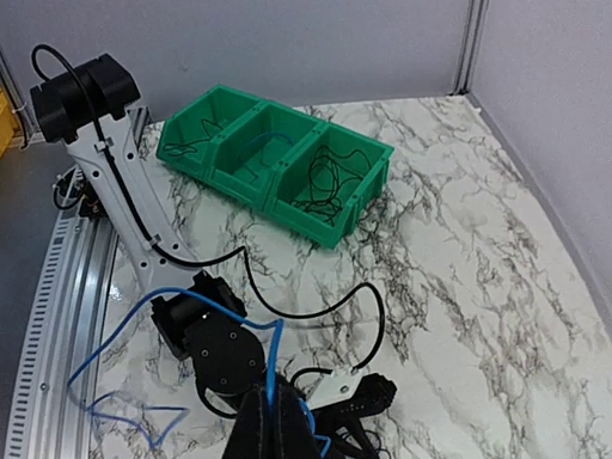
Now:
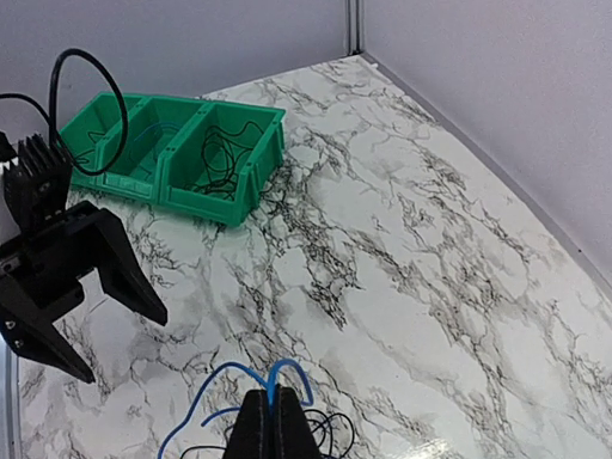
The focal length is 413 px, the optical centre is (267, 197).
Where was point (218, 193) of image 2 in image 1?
[319, 213]
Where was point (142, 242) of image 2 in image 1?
[240, 242]
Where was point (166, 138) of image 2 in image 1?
[276, 144]
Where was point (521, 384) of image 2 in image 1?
[538, 447]
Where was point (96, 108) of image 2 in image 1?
[211, 99]
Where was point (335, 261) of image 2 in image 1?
[410, 300]
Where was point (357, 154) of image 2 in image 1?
[448, 201]
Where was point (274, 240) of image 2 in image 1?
[361, 268]
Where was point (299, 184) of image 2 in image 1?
[392, 219]
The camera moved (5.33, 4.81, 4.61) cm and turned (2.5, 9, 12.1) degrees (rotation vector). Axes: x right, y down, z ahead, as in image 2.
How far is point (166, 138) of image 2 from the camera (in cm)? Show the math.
Same point in image 1: (276, 144)
Lens distortion: small
Corrected for the turn = (276, 144) rotated by (-2.5, -9, -12.1) degrees = (202, 168)
Disparity in x = 202 - 166 = 36 px
Pixels from centre = 202 - 267 = -65 px
Depth = (focal length * move right - pixels from centre * move ahead) / disparity = (413 * 5.33 - (-65) * 4.61) / 36 = (2201.29 - (-299.65)) / 36 = 2500.94 / 36 = 69.5 cm
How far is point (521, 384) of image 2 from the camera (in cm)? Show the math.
Same point in image 1: (538, 447)
Lens distortion: too large to triangulate
Depth by eye ~ 34.0 cm
